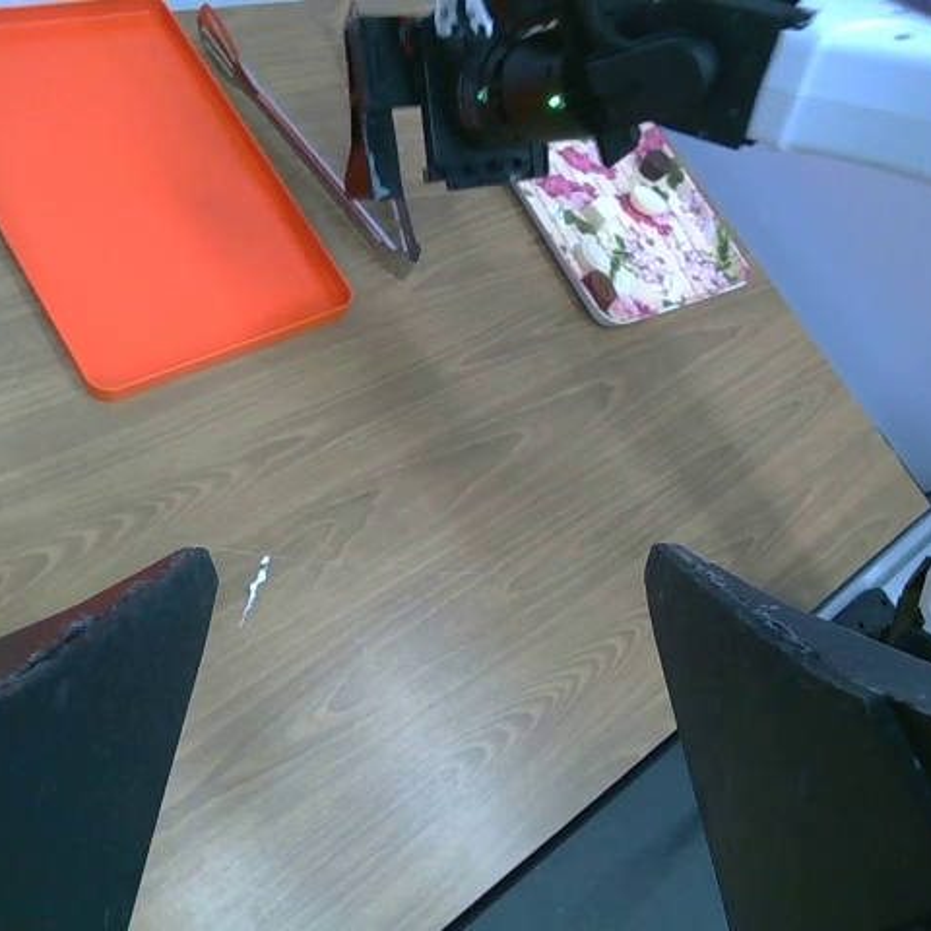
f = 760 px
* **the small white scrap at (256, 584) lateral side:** left
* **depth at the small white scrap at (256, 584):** 47.3 centimeters
